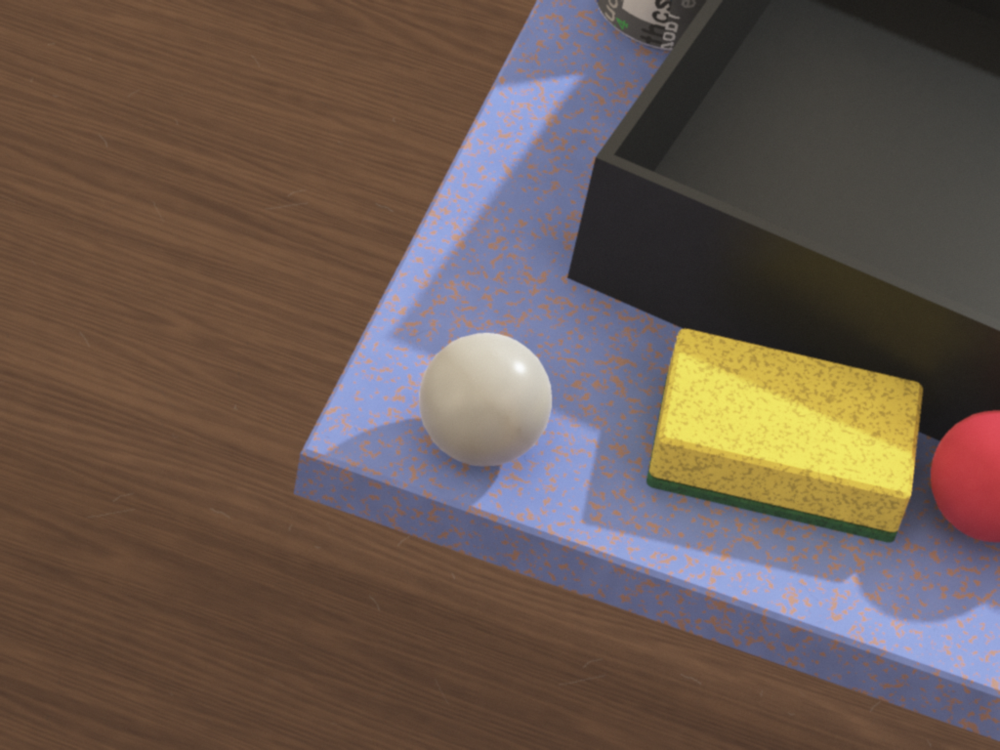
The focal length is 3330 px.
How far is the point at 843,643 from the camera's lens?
1394 millimetres

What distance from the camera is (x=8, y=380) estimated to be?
249.4 cm

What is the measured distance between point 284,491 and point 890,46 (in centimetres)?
90.3

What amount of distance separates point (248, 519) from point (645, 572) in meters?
1.06

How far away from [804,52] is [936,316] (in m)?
0.26

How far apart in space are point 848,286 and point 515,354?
15.6 centimetres

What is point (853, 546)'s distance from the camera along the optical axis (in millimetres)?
1431

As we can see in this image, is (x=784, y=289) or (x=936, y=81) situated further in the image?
(x=936, y=81)

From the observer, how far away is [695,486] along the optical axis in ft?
4.70

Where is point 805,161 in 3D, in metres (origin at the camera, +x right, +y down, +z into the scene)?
(0.146, -0.102, 1.596)

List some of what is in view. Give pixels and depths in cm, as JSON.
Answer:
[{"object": "sponge", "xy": [786, 436], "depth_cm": 142.6}]

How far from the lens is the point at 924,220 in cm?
158.0

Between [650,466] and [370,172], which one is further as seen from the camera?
[370,172]

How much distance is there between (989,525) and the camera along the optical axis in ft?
4.64

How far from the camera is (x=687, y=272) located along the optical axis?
58.48 inches

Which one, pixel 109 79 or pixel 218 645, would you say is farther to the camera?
pixel 109 79

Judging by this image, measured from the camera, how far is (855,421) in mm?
1439

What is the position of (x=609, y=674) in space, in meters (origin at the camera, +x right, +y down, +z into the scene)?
(0.079, 0.215, 2.385)
